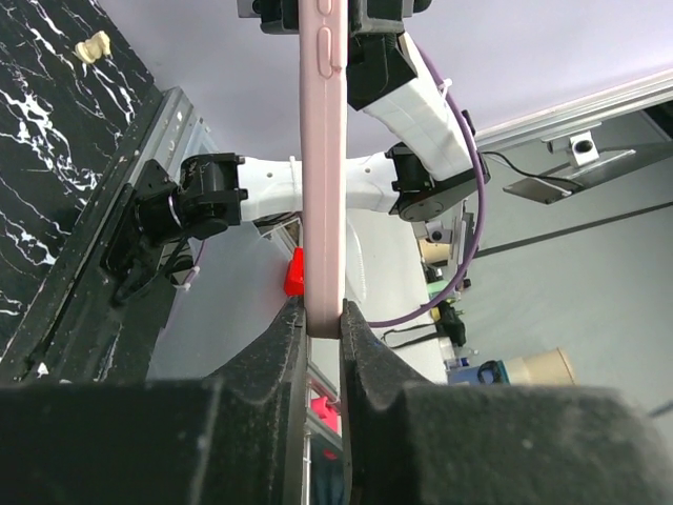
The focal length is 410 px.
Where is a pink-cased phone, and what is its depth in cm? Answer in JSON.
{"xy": [323, 18], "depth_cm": 9.9}
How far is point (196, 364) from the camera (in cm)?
55.7
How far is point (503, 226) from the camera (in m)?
3.059
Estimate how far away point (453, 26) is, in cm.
62.2
